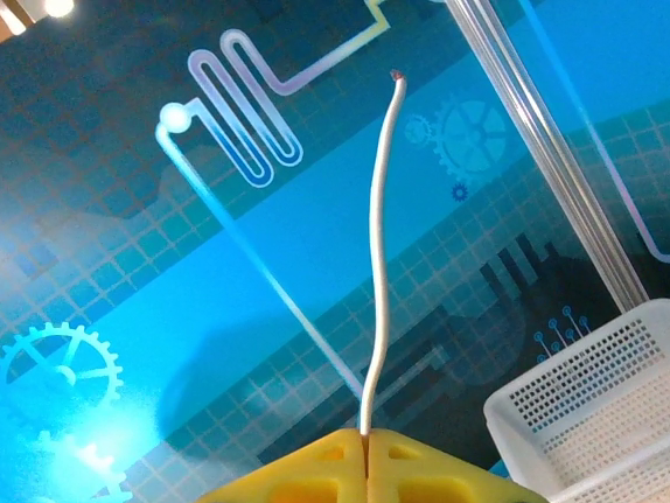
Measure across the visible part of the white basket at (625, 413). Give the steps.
Actual size ≈ 25.3 cm
Edge pixels: (588, 335), (665, 485)
Size in the image = √((665 − 588)² + (485 − 335)²) = 169 px
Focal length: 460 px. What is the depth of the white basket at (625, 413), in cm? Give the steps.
Depth = focal length × actual size / size in the image = 460 × 25.3 / 169 = 68.9 cm
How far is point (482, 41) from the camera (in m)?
0.718
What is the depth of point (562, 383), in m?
0.769
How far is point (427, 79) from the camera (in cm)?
71.9
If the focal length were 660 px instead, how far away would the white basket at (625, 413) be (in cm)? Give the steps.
Depth = focal length × actual size / size in the image = 660 × 25.3 / 169 = 98.8 cm
